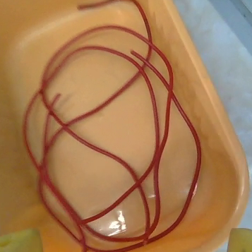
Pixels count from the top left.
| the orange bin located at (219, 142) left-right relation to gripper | right |
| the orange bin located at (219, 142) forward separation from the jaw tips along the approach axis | 8.6 cm |
